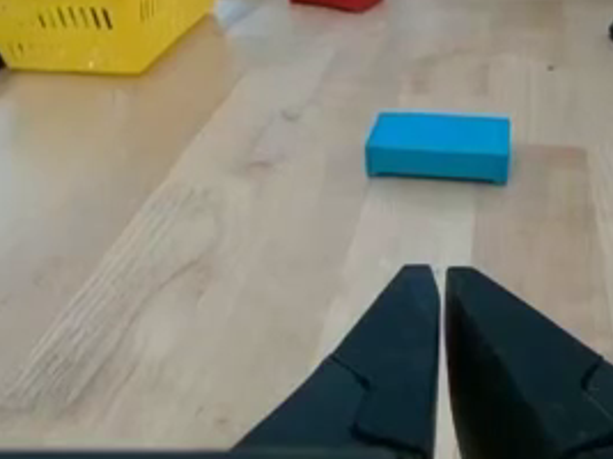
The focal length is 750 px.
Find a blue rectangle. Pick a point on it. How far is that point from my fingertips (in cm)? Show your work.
Where the fingertips would meet: at (435, 291), depth ≈ 11.0 cm
Blue rectangle: at (444, 145), depth ≈ 32.0 cm
Forward = object depth - fingertip depth = 32.0 - 11.0 = 21.0 cm
Right of the fingertips ≈ 2.3 cm
Down from the fingertips ≈ -2.6 cm
Distance = √(forward² + right² + down²) = √(21.0² + 2.3² + (-2.6)²) = 21.3 cm
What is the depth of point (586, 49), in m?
0.45
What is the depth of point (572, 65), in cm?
42.6
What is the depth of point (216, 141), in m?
0.37
